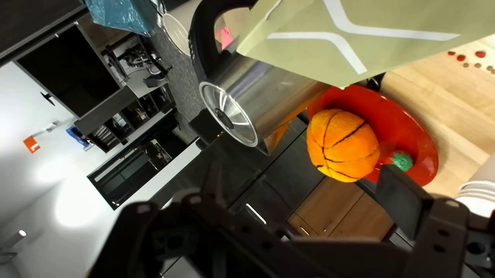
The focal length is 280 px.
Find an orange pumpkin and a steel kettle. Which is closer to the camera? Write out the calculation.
Orange pumpkin: at (342, 144), depth: about 49.3 cm
Steel kettle: at (267, 90), depth: about 36.3 cm
Depths: 36.3 < 49.3
Closer to the camera: steel kettle
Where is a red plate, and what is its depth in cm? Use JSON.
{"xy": [419, 134], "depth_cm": 45.2}
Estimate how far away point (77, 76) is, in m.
3.90
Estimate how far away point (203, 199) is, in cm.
11.3
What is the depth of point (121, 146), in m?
5.45
